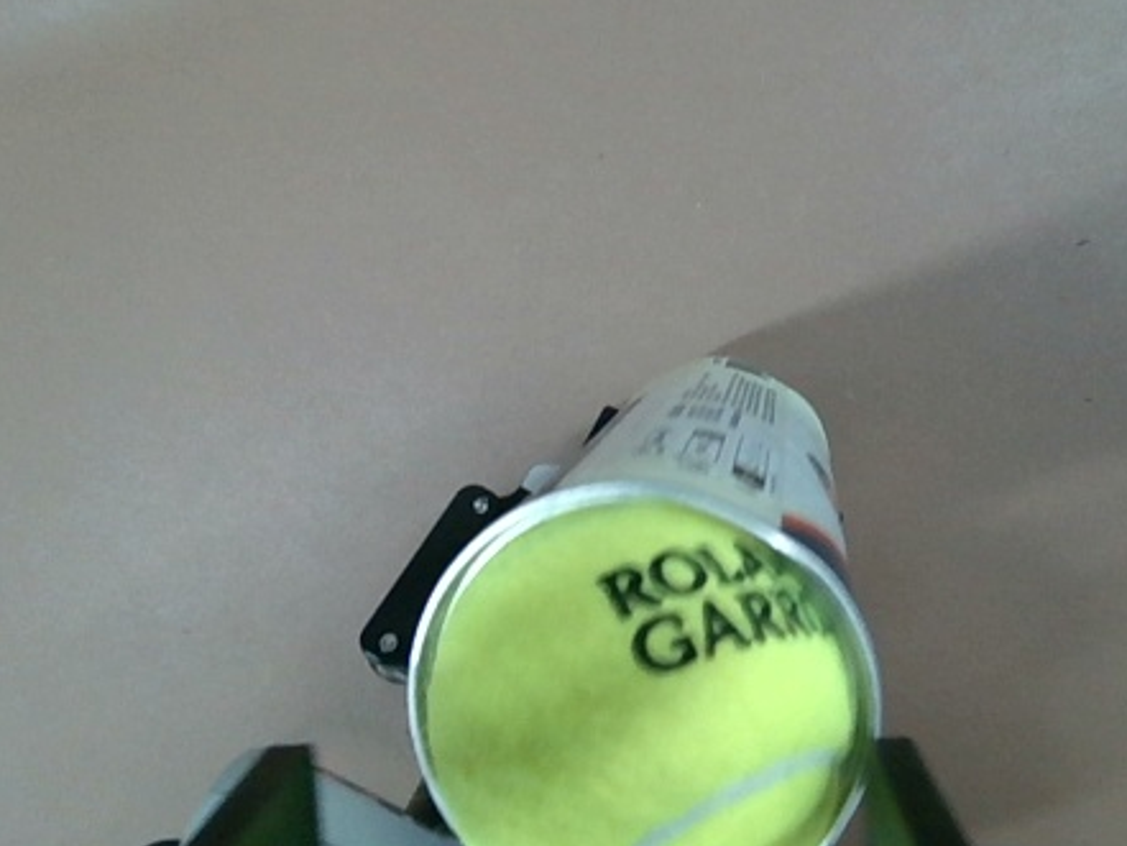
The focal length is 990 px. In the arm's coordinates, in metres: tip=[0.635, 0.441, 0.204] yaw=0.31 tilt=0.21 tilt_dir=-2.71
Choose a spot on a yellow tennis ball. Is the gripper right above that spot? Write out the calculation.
Yellow tennis ball: pixel (637, 704)
Where the gripper would land: (592, 762)
Offset right in the image ≈ 0.014 m
Offset up in the image ≈ 0.023 m
Image right, in the arm's axes = (cos(yaw), sin(yaw)) = (cos(0.31), sin(0.31)) = (0.952, 0.305)
Image up, in the arm's axes = (-sin(yaw), cos(yaw)) = (-0.305, 0.952)
Move = offset right × image right + offset up × image up = 0.014 × (0.952, 0.305) + 0.023 × (-0.305, 0.952) = (0.006, 0.026) m
New position = tip + move = (0.635, 0.441) + (0.006, 0.026) = (0.641, 0.467) m
Distance to move = √(0.006² + 0.026²) = 0.027 m
Lined up (within 0.02 m)? 0.027 ≥ 0.02, so no
